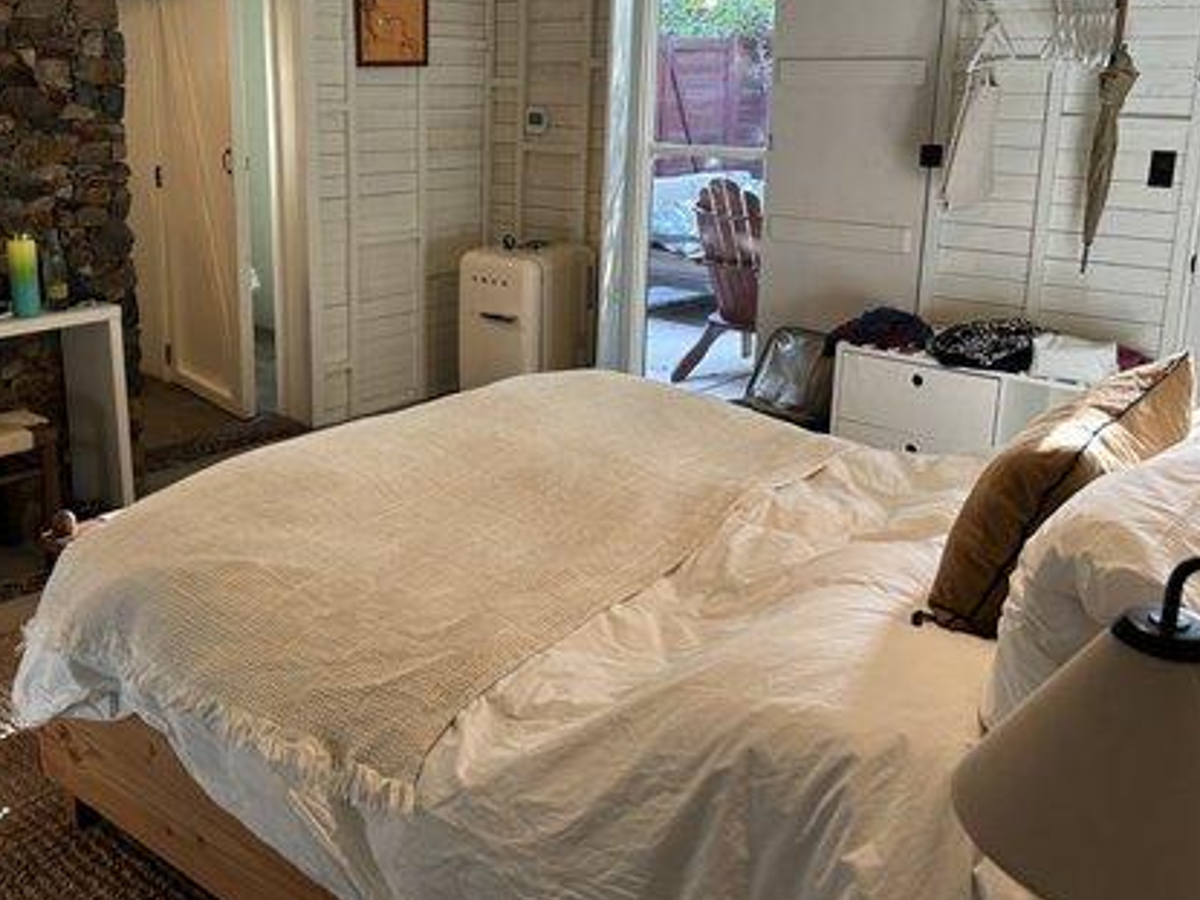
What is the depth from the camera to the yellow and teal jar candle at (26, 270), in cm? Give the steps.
Edge pixels: (21, 233), (27, 317)
True span across the view ≈ 25.7 cm
Apparent span = √((27 - 21)² + (317 - 233)²) = 84 px
Focal length ≈ 1120 px
Distance from the camera = focal length × true span / apparent span = 1120 × 25.7 / 84 = 342.7 cm
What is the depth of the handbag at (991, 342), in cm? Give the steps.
Edge pixels: (930, 338), (1034, 348)
True span across the view ≈ 34.0 cm
Apparent span = √((1034 - 930)² + (348 - 338)²) = 104 px
Distance from the camera = focal length × true span / apparent span = 1120 × 34.0 / 104 = 366.2 cm
